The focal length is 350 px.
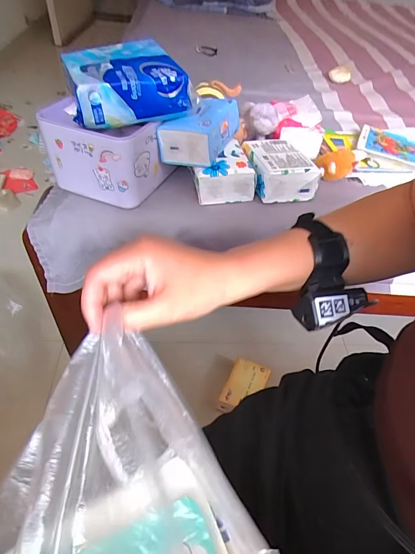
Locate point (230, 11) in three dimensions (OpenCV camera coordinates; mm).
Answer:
(95, -1088, 1432)

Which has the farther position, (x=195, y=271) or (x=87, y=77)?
(x=87, y=77)

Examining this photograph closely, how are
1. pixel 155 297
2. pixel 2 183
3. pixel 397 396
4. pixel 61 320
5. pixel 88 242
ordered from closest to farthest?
pixel 397 396, pixel 155 297, pixel 88 242, pixel 61 320, pixel 2 183

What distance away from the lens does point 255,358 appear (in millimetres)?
1002

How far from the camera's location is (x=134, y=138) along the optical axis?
0.487 meters

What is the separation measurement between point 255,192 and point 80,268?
1.055 ft

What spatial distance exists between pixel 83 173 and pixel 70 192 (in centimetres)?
5.6

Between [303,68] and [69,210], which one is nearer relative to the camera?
[69,210]

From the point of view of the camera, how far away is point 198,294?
29.1cm

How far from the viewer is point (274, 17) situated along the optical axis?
56.63 inches

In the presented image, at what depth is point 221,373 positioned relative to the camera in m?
0.942

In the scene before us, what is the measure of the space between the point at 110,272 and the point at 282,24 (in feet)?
5.208

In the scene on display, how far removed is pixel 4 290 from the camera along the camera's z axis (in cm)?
87.0

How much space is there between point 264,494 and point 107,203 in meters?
0.453

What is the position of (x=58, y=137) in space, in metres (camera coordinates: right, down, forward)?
(-0.216, -0.203, 0.507)

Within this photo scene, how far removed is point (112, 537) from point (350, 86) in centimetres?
117.3

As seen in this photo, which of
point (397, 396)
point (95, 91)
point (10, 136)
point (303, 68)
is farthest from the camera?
point (10, 136)

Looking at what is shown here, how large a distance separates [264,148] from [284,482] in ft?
1.650

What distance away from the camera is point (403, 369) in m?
0.223

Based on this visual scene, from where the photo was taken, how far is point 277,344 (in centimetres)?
102.0

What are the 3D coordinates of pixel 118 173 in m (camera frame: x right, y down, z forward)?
(-0.130, -0.151, 0.512)

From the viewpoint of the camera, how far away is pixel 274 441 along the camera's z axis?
1.041ft

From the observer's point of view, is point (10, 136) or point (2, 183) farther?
point (10, 136)
